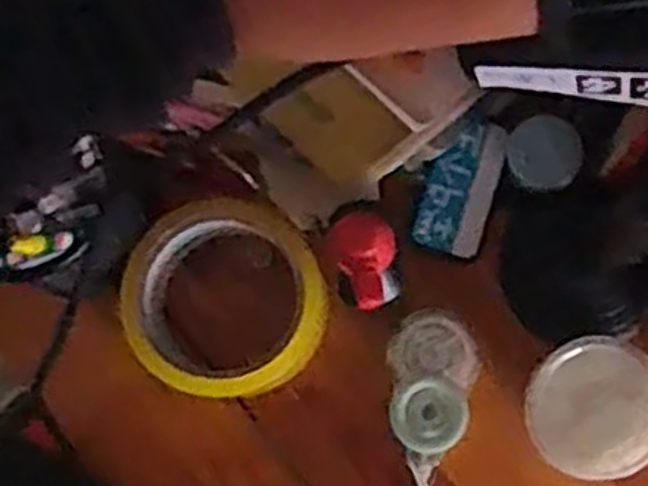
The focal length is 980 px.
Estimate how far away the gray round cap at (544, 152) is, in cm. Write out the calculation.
Opposite edges: (505, 151), (584, 151)
Physical size ≈ 4.2 cm
Apparent size = 584 - 505 = 79 px
Distance = focal length × physical size / apparent size = 980 × 4.2 / 79 = 52.1 cm
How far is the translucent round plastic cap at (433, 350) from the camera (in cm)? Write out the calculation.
Opposite edges: (386, 353), (478, 354)
Physical size ≈ 4.8 cm
Apparent size = √((478 - 386)² + (354 - 353)²) = 92 px
Distance = focal length × physical size / apparent size = 980 × 4.8 / 92 = 51.1 cm
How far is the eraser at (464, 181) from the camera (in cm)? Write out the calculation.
Opposite edges: (477, 121), (437, 252)
Physical size ≈ 7.4 cm
Apparent size = √((477 - 437)² + (252 - 121)²) = 137 px
Distance = focal length × physical size / apparent size = 980 × 7.4 / 137 = 52.9 cm
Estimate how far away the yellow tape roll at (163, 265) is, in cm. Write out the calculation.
Opposite edges: (117, 303), (329, 303)
Physical size ≈ 10.8 cm
Apparent size = 329 - 117 = 212 px
Distance = focal length × physical size / apparent size = 980 × 10.8 / 212 = 49.9 cm
